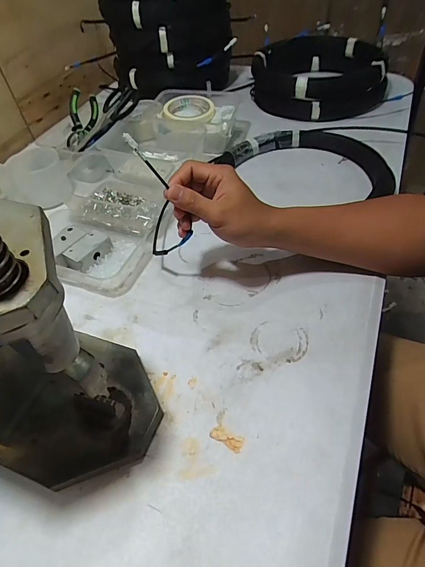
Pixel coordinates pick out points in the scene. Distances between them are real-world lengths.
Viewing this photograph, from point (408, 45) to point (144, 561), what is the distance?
1547 mm

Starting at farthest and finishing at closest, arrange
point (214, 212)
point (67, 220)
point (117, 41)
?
point (117, 41)
point (67, 220)
point (214, 212)

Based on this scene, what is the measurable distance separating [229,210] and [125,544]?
0.325 m

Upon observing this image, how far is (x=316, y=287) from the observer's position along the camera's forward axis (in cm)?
46.5

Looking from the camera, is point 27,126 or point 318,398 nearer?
point 318,398

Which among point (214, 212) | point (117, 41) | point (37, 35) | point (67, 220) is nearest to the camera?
point (214, 212)

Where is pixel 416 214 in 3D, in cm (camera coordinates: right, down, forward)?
(24.2, -8.2, 43.0)

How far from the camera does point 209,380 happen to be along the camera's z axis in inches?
15.80

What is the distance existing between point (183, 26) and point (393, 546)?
90.3 cm

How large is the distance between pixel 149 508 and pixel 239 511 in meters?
0.081

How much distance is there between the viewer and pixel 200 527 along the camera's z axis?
1.014ft

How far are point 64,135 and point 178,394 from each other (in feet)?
1.876

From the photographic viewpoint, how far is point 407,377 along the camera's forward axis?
1.690ft

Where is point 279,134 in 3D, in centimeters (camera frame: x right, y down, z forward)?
(12.5, -27.8, 67.5)

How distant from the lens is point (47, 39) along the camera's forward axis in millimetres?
876

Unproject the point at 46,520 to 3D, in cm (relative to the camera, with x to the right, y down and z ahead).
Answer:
(-14.8, 21.2, 32.3)

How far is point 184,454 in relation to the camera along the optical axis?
350mm

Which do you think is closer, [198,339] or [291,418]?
[291,418]

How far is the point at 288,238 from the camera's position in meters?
0.429

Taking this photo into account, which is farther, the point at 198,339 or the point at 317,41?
the point at 317,41

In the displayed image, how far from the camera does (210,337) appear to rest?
437mm

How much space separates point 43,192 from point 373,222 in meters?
0.506

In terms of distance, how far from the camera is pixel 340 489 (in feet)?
1.034
